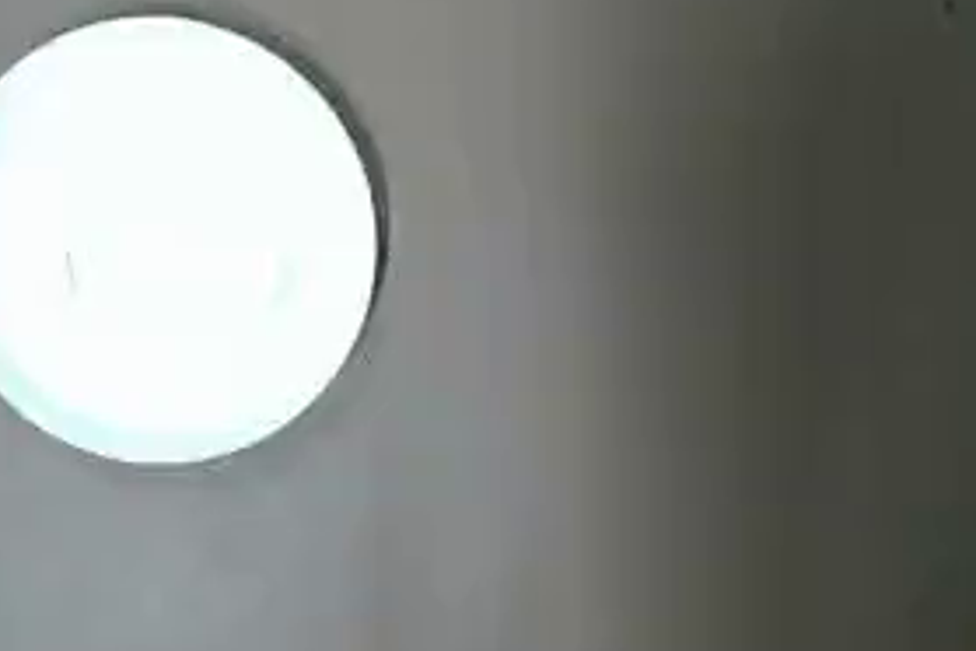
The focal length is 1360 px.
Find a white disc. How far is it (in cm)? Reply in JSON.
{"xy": [159, 236], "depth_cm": 57.9}
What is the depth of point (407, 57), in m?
0.56
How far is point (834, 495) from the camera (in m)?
0.58
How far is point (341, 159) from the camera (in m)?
0.56
